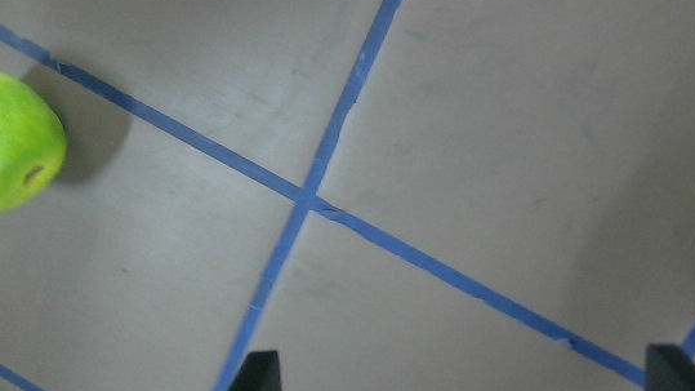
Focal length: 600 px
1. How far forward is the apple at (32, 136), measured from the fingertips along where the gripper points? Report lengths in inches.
It's 8.0 in.
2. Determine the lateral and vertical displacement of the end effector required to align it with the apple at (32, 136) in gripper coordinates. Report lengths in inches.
It's 9.5 in to the left and 1.6 in up in the gripper's frame.
